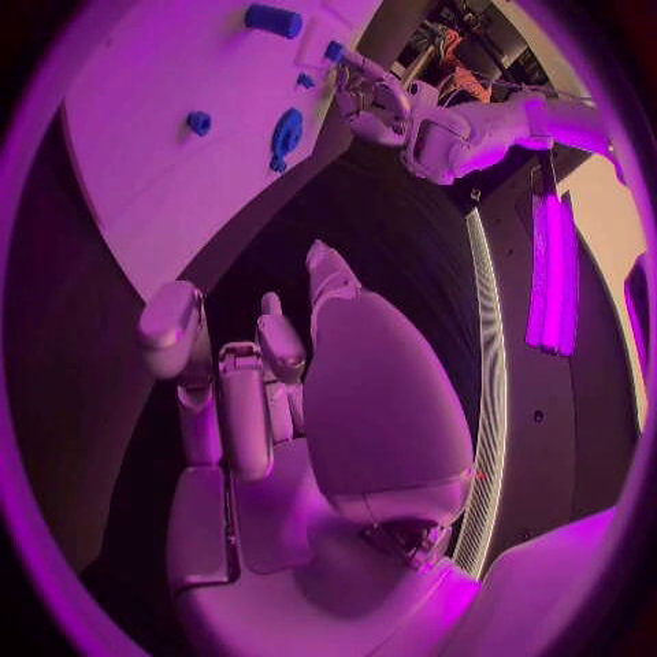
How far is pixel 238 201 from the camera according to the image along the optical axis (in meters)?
0.216

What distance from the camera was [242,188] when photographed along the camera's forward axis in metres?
0.205

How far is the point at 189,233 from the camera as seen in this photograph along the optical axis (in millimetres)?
156

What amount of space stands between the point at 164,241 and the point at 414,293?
1.216m

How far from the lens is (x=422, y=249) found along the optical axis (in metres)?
1.286

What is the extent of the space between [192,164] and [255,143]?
0.091 metres

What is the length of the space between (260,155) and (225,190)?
0.064 metres

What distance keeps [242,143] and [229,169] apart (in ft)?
0.089

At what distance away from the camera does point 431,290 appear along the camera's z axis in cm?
120.1

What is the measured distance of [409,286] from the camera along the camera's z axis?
109.5cm

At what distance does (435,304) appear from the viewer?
118.5 centimetres

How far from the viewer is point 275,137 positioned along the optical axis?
18.7 centimetres

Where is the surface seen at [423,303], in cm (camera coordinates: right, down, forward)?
(66.3, -12.6, 111.9)

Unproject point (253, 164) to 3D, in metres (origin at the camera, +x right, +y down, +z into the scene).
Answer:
(-0.090, -0.168, 0.193)

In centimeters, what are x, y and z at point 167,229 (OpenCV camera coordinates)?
(-14.1, -7.1, 12.2)

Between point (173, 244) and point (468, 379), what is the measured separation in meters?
1.734

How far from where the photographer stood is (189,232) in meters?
0.155
